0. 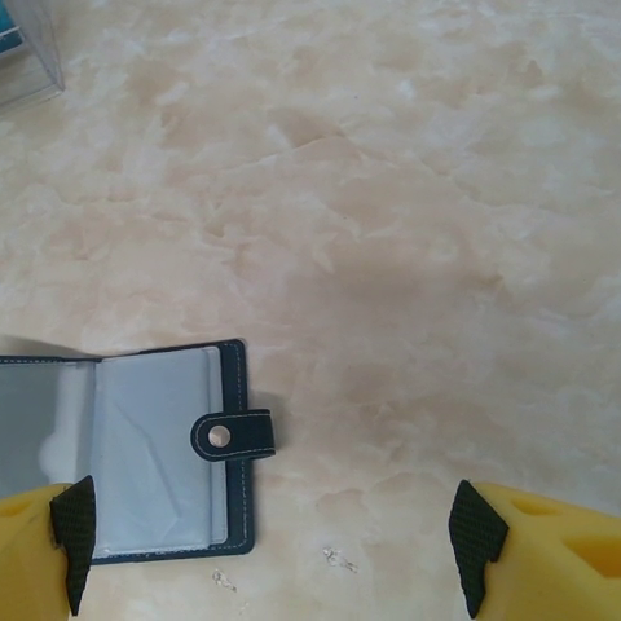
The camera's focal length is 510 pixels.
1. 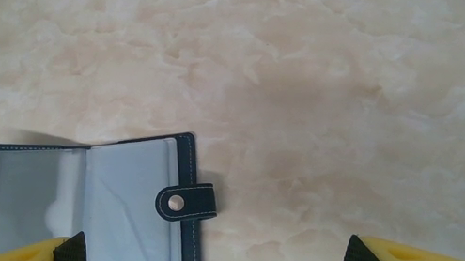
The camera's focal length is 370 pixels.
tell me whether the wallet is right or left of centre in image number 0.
left
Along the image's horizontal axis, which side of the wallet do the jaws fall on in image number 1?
right
